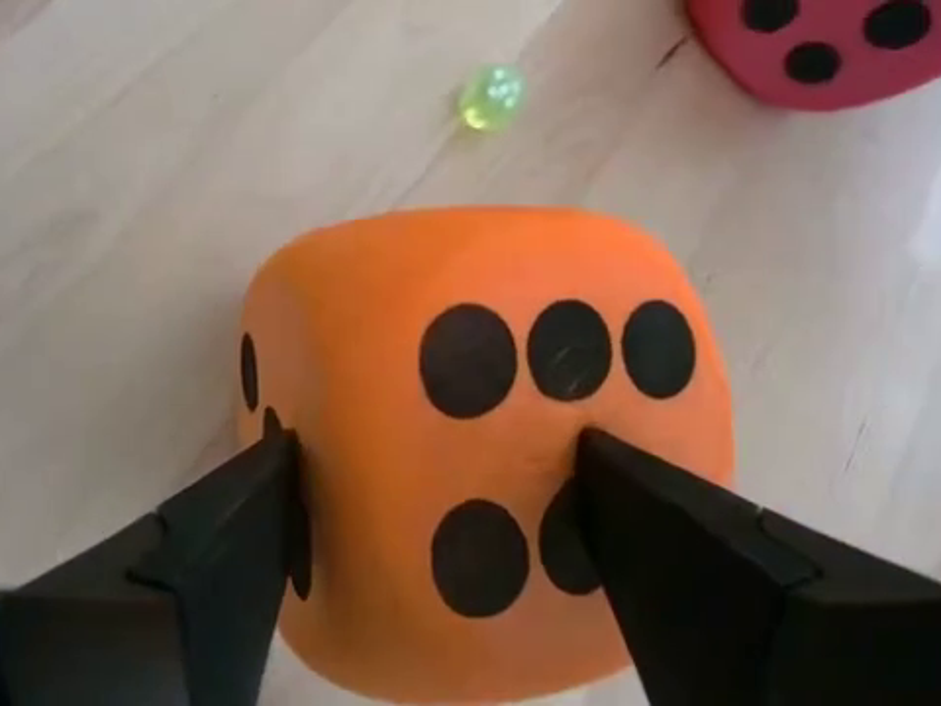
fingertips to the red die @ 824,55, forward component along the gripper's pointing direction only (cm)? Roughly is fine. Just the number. 13
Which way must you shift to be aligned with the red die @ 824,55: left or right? right
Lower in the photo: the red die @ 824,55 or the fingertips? the fingertips
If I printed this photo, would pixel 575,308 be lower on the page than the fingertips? no
